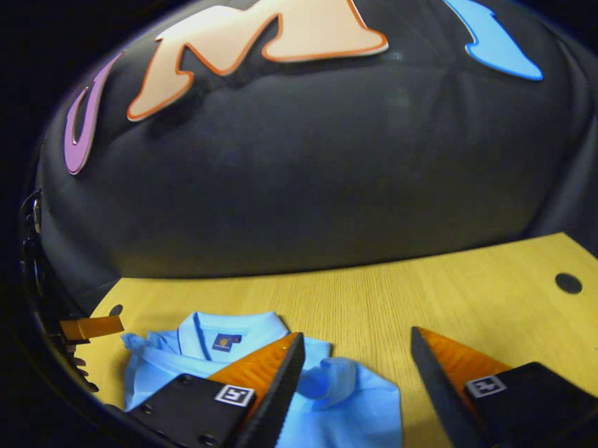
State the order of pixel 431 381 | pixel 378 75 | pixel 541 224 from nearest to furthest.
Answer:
pixel 431 381, pixel 378 75, pixel 541 224

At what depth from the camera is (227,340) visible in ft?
0.79

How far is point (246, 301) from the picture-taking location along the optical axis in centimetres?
31.0

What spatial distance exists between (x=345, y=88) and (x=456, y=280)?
31.0cm

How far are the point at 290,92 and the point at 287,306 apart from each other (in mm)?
302

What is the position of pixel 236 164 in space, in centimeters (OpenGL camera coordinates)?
(-8.1, 8.4, -26.5)

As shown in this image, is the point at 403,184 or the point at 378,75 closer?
the point at 378,75

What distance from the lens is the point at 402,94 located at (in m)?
0.20

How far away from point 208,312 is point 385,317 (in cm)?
25.6

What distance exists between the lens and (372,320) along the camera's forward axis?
0.731ft

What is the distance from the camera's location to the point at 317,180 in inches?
10.38

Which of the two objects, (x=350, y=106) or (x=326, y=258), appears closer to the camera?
(x=350, y=106)

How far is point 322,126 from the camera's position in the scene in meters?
0.23

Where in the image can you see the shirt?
(340, 408)

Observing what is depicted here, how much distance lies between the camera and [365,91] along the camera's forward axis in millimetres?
204

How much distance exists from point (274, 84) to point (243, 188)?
15.1 centimetres

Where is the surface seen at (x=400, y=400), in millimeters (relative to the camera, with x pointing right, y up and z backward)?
(75, -177, -121)

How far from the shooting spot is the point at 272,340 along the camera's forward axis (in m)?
0.22
